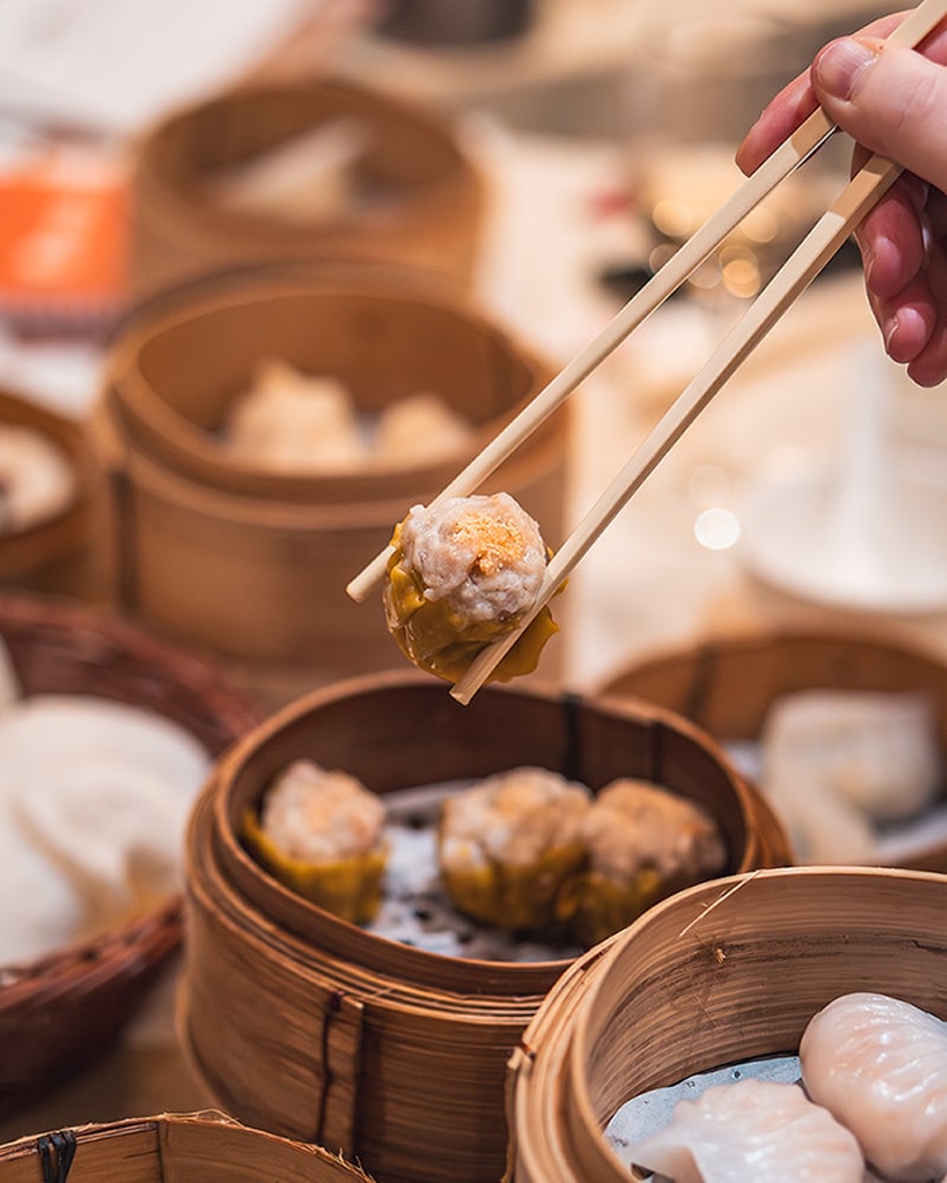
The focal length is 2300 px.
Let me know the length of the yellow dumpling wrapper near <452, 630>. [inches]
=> 1.4 inches
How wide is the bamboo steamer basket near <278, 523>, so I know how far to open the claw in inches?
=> 6.2 inches
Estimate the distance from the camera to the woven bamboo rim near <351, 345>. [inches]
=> 35.5 inches
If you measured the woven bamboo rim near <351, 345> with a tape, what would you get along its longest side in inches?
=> 6.6 inches
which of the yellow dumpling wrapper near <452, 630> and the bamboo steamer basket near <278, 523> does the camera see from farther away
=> the bamboo steamer basket
